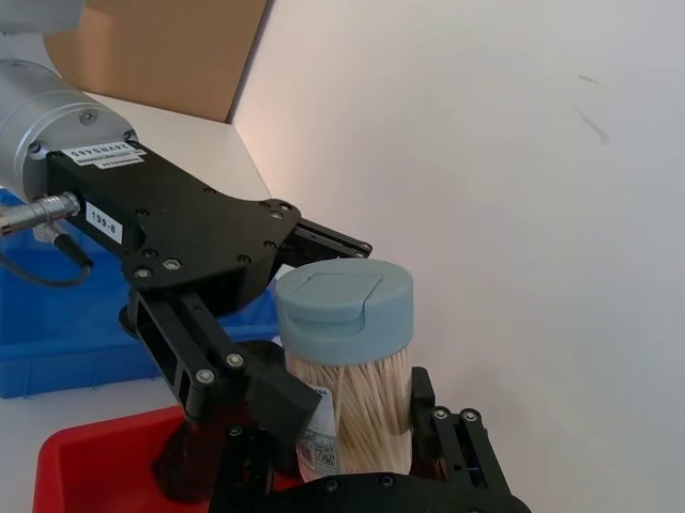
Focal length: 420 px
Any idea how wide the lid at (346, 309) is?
Best guess: 4.4 centimetres.
